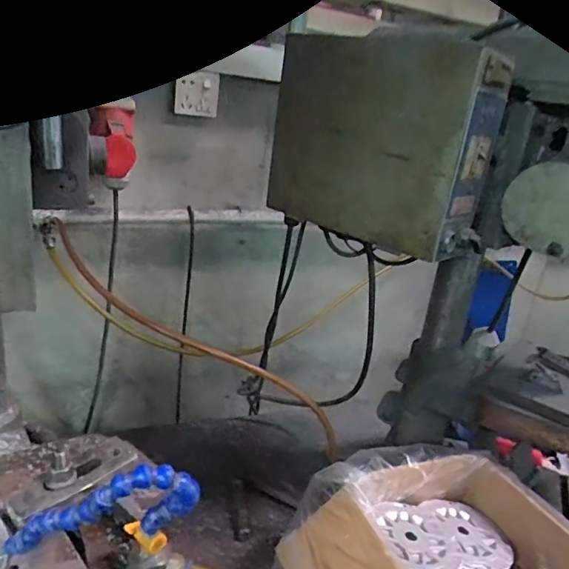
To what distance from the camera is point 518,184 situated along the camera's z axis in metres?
0.692

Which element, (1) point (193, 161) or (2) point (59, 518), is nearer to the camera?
(2) point (59, 518)

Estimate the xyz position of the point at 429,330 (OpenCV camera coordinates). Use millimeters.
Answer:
(251, 79, 882)

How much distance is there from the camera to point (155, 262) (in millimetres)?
1107

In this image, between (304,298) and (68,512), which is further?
(304,298)

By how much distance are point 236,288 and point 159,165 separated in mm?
360

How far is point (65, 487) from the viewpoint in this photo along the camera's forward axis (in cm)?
44.9

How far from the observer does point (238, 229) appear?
117.2 centimetres

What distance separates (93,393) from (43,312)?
230 millimetres

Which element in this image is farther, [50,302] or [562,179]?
[50,302]

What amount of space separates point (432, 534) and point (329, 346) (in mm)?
750

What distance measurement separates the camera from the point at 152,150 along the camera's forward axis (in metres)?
1.015

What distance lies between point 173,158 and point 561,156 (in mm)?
713

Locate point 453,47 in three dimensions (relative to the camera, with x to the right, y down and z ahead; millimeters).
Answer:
(185, -261, 559)

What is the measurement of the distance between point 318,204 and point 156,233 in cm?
46.6

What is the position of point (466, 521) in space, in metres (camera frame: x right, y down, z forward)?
(0.270, 0.351, 0.754)

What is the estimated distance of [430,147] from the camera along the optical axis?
0.605 m

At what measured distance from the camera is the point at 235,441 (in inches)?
42.14

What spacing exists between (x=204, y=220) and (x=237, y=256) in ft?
0.418

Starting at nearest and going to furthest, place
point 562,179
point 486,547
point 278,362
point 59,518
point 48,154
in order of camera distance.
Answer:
1. point 48,154
2. point 59,518
3. point 562,179
4. point 486,547
5. point 278,362

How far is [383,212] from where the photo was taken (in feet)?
2.143

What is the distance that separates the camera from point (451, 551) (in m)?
0.677

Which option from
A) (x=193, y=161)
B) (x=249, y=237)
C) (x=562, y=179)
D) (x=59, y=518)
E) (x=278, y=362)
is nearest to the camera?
(x=59, y=518)
